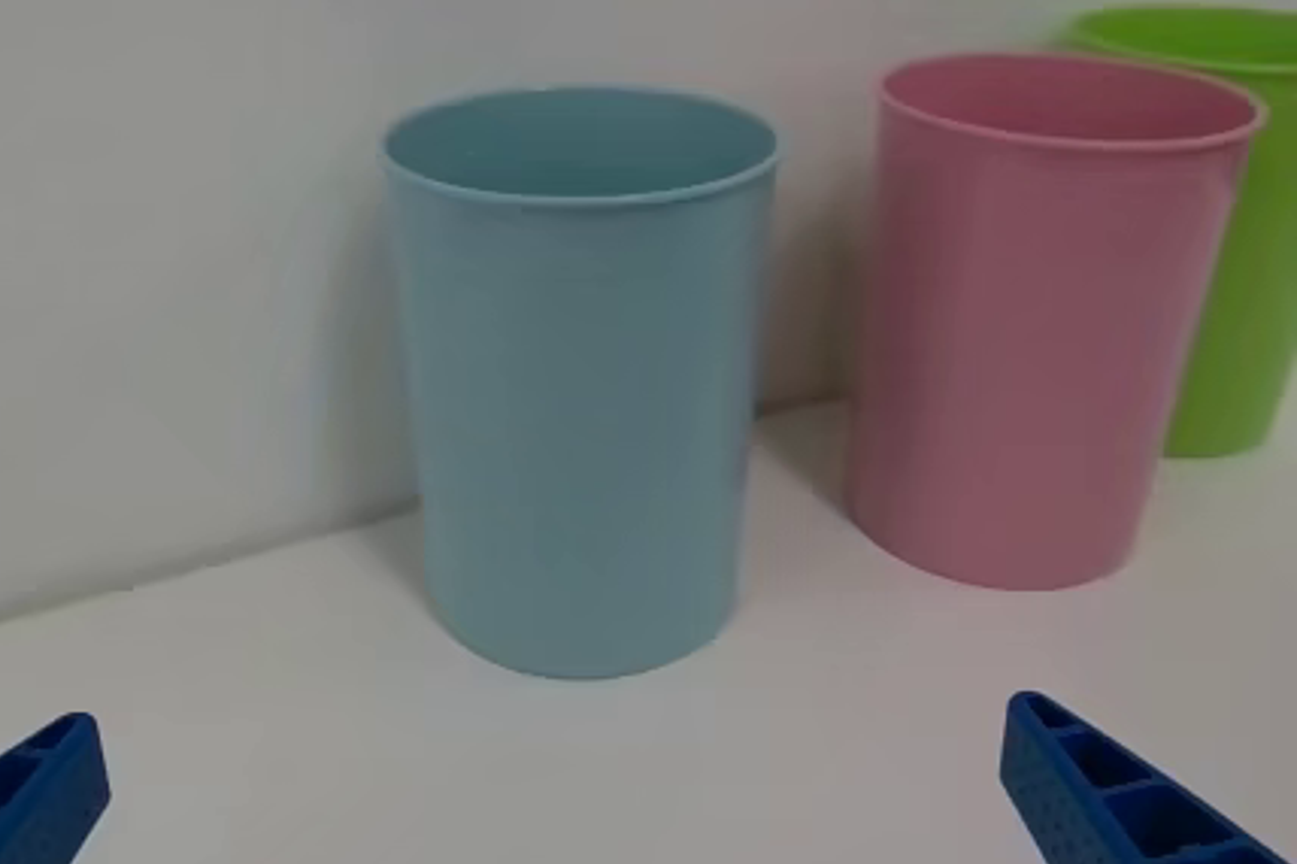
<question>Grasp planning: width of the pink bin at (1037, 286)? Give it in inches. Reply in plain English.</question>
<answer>Approximately 5.7 inches.</answer>
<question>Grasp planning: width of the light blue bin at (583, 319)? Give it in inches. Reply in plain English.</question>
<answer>Approximately 5.6 inches.</answer>
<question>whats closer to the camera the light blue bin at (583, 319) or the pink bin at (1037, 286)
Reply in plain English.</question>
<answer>That's the light blue bin.</answer>
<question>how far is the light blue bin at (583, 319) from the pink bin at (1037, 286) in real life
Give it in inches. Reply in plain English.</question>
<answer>About 8.2 inches apart.</answer>
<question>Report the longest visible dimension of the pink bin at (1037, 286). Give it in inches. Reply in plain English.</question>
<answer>It's about 10.6 inches long.</answer>
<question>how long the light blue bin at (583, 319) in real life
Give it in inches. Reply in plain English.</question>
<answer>Around 10.5 inches, longest side.</answer>
